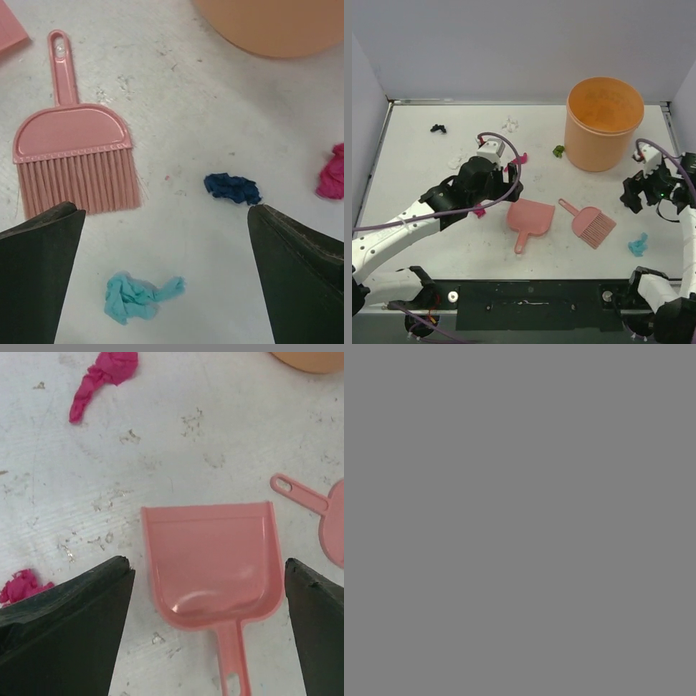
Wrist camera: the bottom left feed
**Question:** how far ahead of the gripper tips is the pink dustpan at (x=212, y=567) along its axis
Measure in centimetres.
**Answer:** 9.7 cm ahead.

